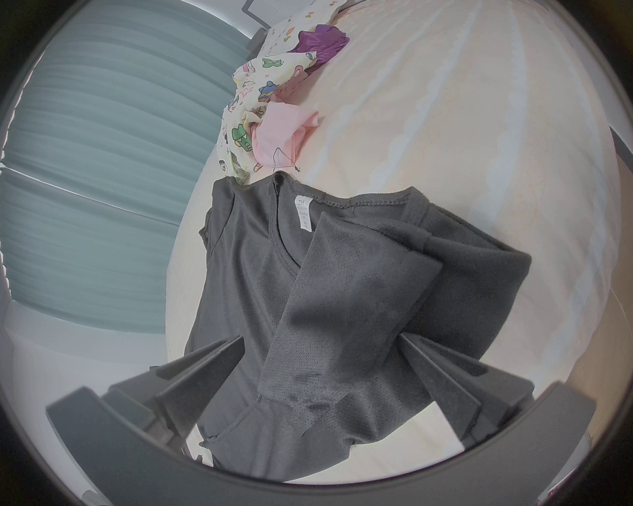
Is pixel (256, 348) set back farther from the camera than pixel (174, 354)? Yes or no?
no

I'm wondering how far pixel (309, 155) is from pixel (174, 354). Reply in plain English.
About 32.3 in apart.

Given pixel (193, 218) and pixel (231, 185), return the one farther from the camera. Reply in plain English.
The more distant is pixel (193, 218).

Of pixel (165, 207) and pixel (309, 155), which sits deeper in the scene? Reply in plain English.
pixel (165, 207)

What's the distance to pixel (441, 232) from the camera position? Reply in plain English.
It's about 3.1 in away.

